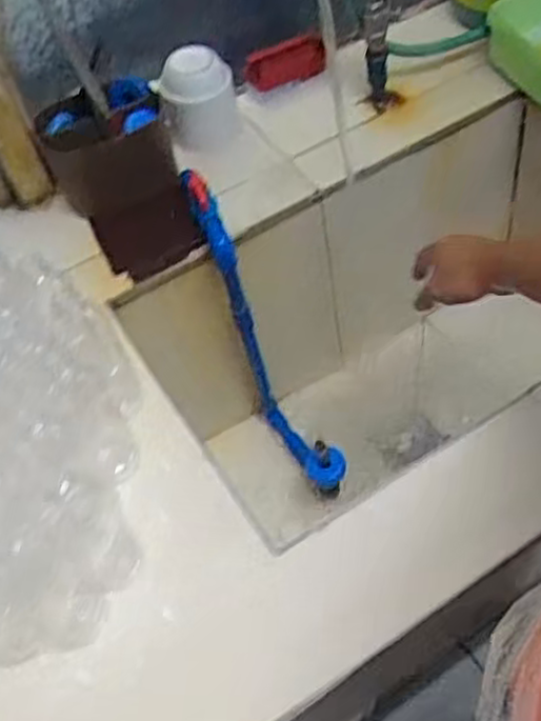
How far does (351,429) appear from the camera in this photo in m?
1.28

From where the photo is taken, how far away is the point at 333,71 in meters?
1.24

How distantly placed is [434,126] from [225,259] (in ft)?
1.23

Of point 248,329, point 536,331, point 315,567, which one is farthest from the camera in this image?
point 536,331

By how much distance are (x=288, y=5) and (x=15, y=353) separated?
0.75 metres

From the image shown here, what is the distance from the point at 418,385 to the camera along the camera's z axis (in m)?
1.34

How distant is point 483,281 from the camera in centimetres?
78.5

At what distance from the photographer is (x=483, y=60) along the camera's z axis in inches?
47.00

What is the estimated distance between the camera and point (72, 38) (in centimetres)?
106.1

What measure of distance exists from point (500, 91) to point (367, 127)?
8.22 inches

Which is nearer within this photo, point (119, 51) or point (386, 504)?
point (386, 504)

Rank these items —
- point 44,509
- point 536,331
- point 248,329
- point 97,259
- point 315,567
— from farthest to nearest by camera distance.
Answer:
point 536,331, point 248,329, point 97,259, point 315,567, point 44,509

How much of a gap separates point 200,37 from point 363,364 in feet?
1.91

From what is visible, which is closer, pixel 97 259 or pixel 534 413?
pixel 534 413

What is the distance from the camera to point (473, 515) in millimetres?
757

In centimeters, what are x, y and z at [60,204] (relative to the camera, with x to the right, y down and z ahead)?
(-28.4, -21.1, 109.4)

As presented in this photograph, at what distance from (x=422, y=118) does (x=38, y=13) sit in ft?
1.76

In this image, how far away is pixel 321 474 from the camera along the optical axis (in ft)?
3.67

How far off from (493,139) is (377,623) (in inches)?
30.53

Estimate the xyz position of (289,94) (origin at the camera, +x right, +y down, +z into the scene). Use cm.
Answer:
(3.3, -41.7, 124.6)

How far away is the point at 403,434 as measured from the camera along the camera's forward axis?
1290mm

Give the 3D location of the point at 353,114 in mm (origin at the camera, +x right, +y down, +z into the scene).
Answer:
(126, -368, 1181)

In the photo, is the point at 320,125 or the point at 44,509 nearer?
the point at 44,509
